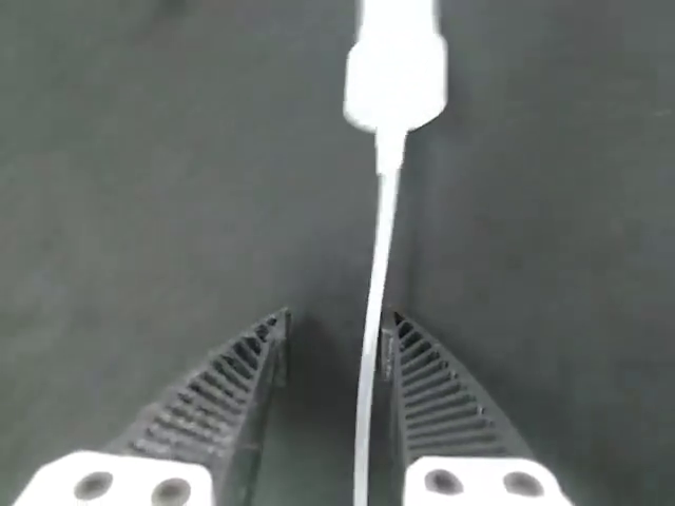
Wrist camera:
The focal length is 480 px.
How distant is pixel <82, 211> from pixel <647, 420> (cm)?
around 15.0 cm
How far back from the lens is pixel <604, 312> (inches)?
around 4.7 in
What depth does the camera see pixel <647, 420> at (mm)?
around 116 mm
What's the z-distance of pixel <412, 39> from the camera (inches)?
around 5.0 in
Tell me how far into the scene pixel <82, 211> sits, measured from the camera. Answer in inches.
around 4.9 in
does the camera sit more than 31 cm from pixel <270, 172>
no
